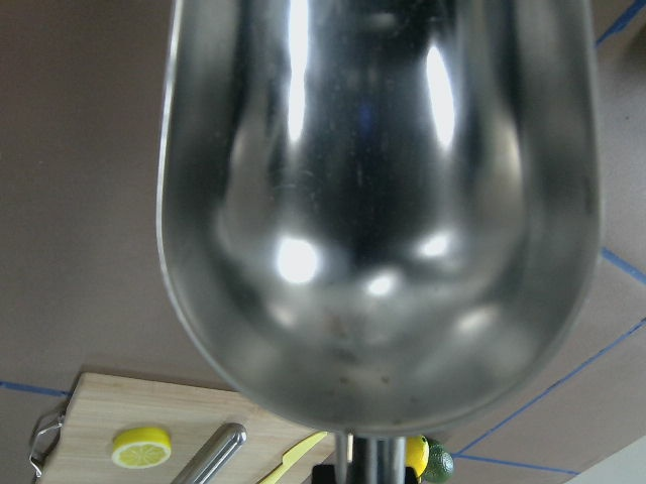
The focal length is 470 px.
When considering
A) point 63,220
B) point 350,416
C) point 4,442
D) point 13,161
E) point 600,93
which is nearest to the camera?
point 350,416

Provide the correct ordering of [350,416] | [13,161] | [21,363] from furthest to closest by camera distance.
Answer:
[21,363] → [13,161] → [350,416]

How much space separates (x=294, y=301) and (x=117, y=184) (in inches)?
8.81

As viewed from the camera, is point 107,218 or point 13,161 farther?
point 107,218

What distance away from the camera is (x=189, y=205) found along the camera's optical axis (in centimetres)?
17.0

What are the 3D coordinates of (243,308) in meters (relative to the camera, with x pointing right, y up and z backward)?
(-0.027, -0.022, -0.155)

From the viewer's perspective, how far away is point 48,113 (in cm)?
28.4

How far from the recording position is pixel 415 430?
132mm

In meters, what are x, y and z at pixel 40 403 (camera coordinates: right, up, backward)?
(-0.278, -0.160, -0.456)

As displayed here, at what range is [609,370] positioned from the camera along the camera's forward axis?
0.680 m

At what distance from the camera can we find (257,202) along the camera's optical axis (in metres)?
0.172

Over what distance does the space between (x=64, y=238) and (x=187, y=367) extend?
188 mm

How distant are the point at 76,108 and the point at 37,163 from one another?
49mm

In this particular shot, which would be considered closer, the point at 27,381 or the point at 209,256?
the point at 209,256

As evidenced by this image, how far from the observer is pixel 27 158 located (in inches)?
11.79

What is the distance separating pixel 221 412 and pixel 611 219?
449 mm

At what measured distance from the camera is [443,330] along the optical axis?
15.2 centimetres

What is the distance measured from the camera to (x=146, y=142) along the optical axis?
1.016 feet

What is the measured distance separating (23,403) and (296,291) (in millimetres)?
431

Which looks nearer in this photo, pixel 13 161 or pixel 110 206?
pixel 13 161

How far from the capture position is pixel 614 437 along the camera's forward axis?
0.869 m

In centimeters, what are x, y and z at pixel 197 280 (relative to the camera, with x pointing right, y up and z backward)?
(-4.3, -1.4, -15.9)

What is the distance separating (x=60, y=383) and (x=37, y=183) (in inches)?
8.97
